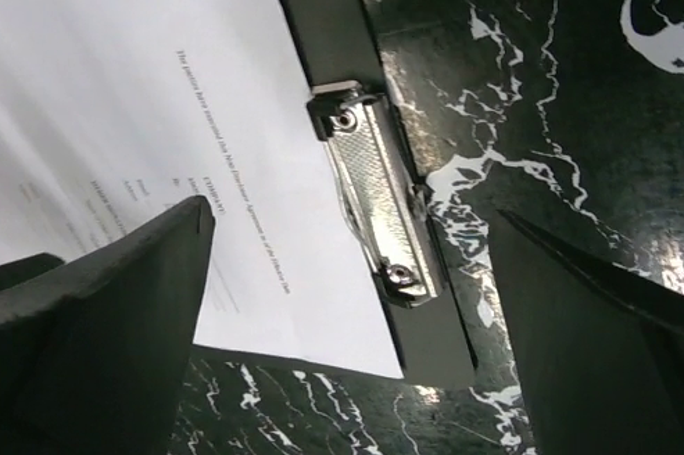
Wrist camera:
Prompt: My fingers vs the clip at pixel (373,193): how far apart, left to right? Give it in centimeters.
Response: right by 1.1

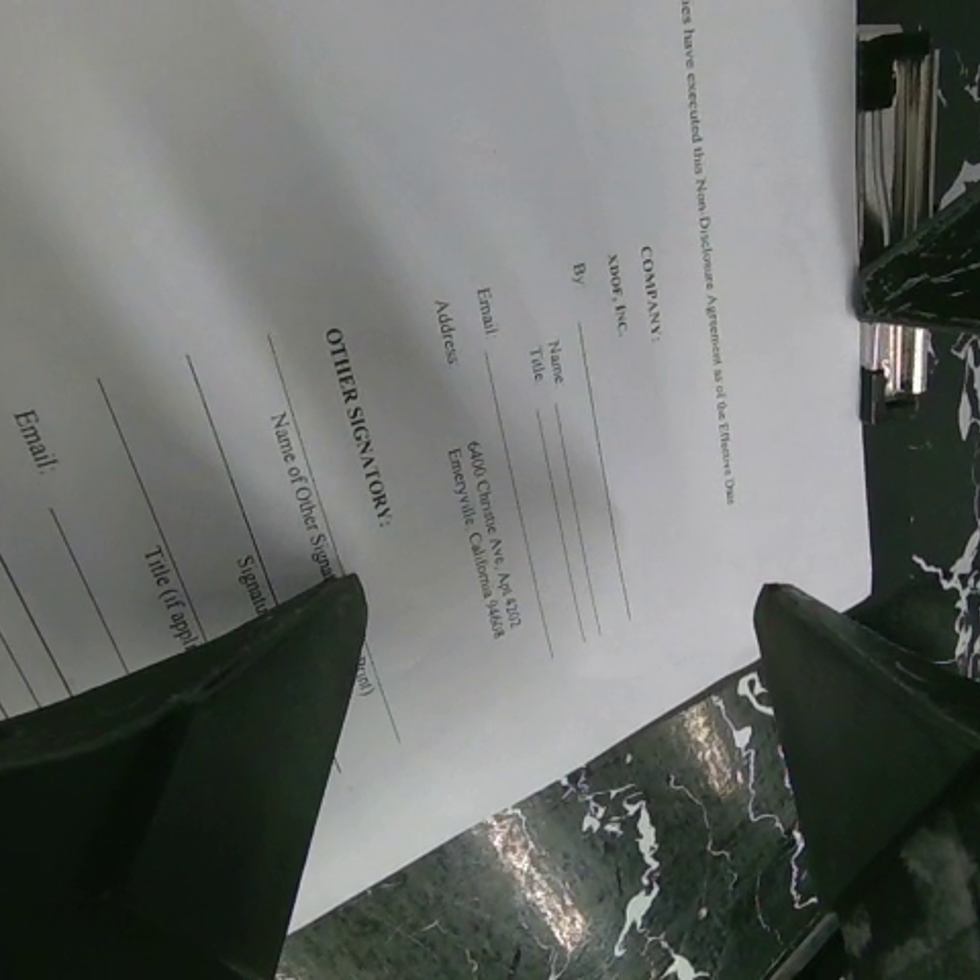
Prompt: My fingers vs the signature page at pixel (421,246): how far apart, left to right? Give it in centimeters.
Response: left by 2.4

